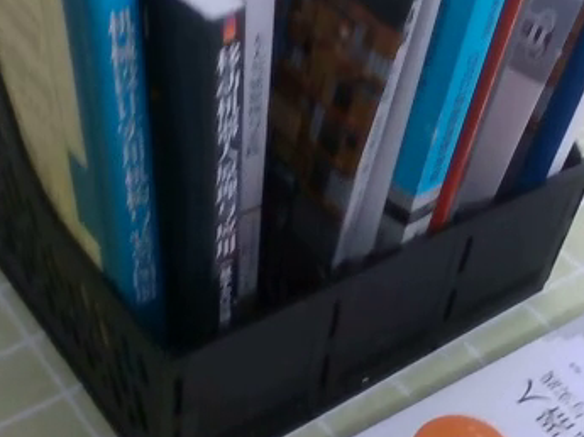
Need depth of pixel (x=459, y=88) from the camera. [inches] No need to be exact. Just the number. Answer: 16
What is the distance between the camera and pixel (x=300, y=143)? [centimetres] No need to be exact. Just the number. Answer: 44
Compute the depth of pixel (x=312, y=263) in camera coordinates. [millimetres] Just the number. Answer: 468
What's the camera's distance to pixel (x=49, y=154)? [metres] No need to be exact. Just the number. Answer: 0.42
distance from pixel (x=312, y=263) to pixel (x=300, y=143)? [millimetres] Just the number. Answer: 60
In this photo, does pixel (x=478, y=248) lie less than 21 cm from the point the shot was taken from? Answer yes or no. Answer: No.
